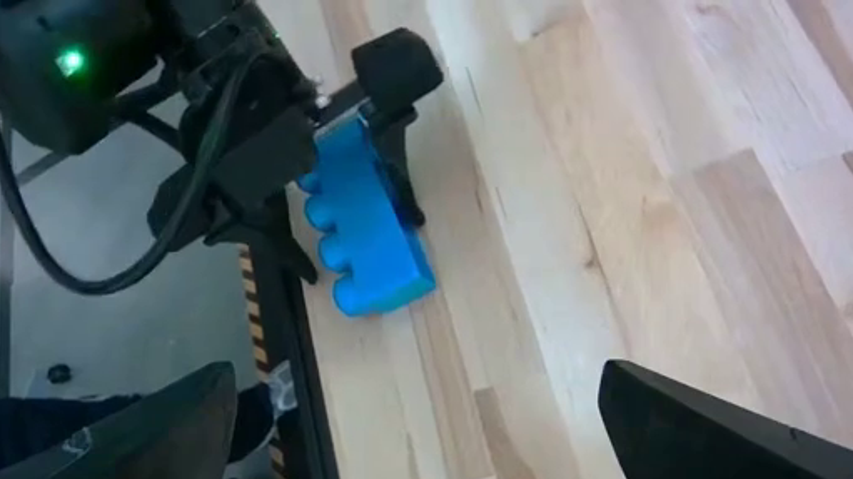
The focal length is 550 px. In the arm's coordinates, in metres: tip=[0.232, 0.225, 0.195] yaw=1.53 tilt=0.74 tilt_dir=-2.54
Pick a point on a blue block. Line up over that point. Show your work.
Blue block: pixel (369, 249)
Spot straight below the gripper: (587, 403)
Gap right in the picture ≈ -0.111 m
Gap up in the picture ≈ 0.091 m
Picture right, in the arm's axes = (cos(yaw), sin(yaw)) = (cos(1.53), sin(1.53)) = (0.041, 0.999)
Picture up, in the arm's axes = (-sin(yaw), cos(yaw)) = (-0.999, 0.041)
Move = gap right × picture right + gap up × picture up = -0.111 × (0.041, 0.999) + 0.091 × (-0.999, 0.041) = (-0.095, -0.107) m
Target = tip + move = (0.232, 0.225) + (-0.095, -0.107) = (0.137, 0.118) m
Distance to move = √((-0.095)² + (-0.107)²) = 0.143 m
Lined up to begin with (within 0.02 m)? 0.143 ≥ 0.02, so no
